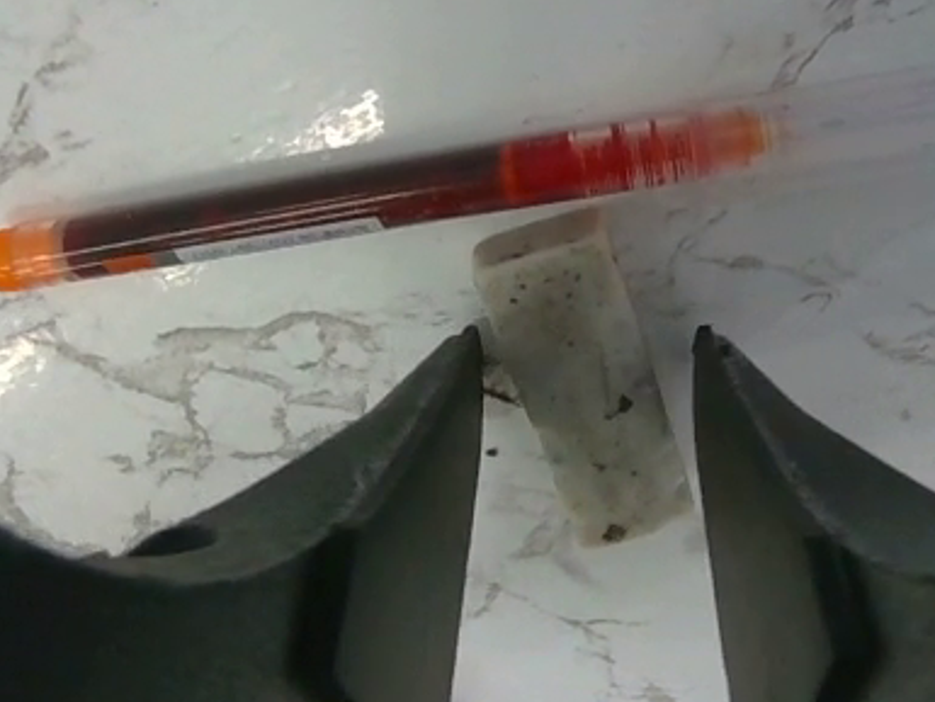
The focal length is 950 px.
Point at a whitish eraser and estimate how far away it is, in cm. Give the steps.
Position in the image: (574, 355)
Opposite edges: (521, 400), (650, 357)
Size in pixels = √((650 - 521)² + (400 - 357)²) = 136 px
Real size ≈ 2.1 cm
Distance from the camera = focal length · real size / size in pixels = 950 · 2.1 / 136 = 14.7 cm
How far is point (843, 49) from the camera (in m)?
0.135
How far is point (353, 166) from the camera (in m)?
0.139
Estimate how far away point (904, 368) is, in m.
0.157
